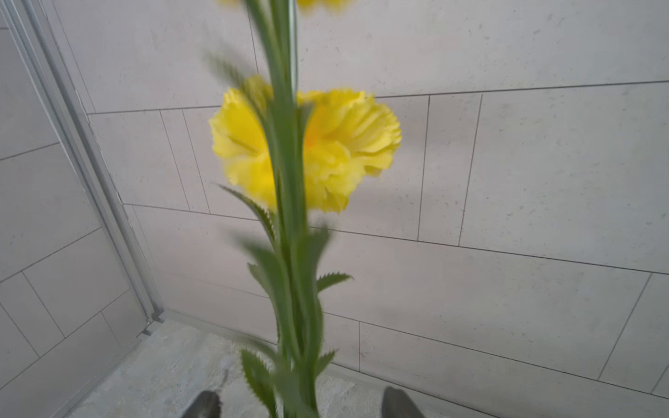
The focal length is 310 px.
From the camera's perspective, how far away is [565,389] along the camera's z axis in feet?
1.078

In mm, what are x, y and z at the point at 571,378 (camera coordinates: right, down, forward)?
(226, 153, 321)

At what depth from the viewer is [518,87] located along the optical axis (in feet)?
0.769

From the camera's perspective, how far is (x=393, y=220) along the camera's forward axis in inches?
12.34

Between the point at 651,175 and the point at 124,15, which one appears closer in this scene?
the point at 651,175

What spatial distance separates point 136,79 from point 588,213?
1.500ft

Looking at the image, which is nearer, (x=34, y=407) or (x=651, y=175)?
(x=651, y=175)

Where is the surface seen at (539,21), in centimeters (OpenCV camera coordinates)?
(12.8, -11.1, 21.6)

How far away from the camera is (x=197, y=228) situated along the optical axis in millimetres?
419

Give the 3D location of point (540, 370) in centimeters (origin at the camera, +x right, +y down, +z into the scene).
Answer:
(20.3, 15.1, 33.0)

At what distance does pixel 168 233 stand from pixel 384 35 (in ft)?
1.266

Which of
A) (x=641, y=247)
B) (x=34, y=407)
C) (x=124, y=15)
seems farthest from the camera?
(x=34, y=407)

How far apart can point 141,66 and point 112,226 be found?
0.860 ft

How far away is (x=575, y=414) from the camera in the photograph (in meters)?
0.335

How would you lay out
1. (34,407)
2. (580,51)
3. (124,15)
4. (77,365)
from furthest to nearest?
(77,365)
(34,407)
(124,15)
(580,51)

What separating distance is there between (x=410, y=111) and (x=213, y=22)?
0.199 m

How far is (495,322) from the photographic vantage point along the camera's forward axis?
0.323 metres

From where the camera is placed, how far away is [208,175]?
372mm

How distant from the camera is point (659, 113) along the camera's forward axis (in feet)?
0.714

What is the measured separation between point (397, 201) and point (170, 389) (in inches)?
15.65

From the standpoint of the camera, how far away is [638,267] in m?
0.261

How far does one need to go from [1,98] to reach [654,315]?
70.7cm
